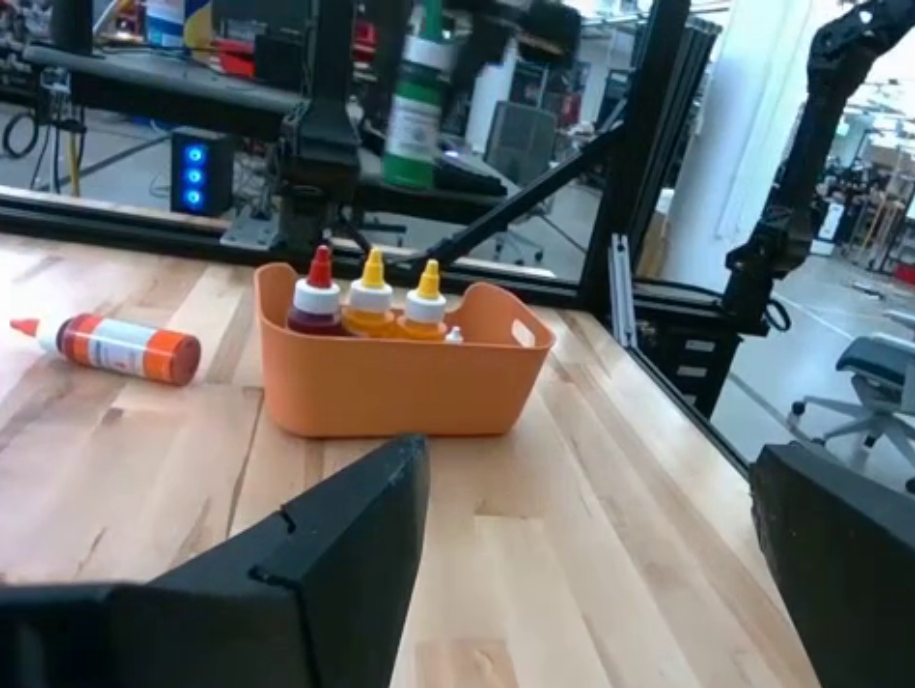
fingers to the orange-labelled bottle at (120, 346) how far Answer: About 436 millimeters.
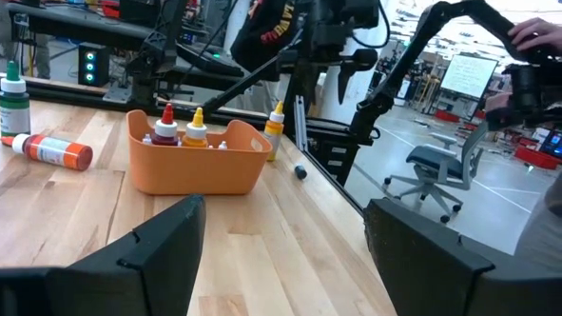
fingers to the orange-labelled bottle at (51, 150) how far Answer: About 438 millimeters.
